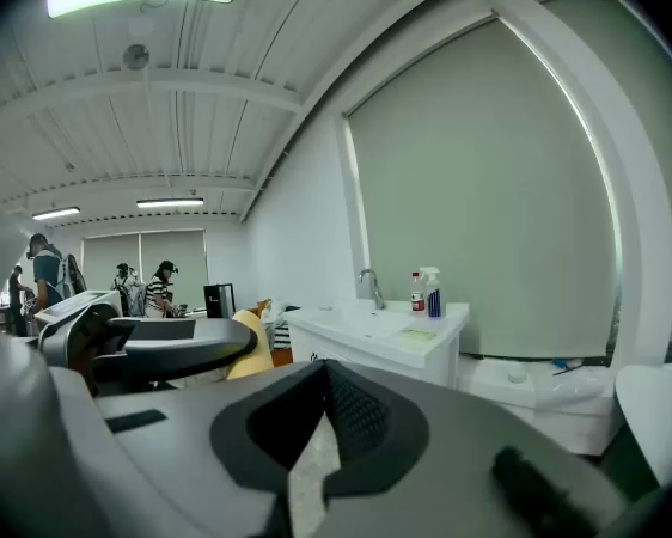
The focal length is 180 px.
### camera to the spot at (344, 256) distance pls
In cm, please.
It's about 141.4 cm away.

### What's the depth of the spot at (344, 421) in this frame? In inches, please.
Approximately 3.1 in.

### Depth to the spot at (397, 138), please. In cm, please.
Its depth is about 111.4 cm.

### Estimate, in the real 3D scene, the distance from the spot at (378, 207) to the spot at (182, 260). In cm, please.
About 447.6 cm, straight-line.

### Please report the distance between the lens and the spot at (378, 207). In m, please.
The camera is 1.323 m from the spot at (378, 207).

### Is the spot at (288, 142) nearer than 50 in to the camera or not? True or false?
False.

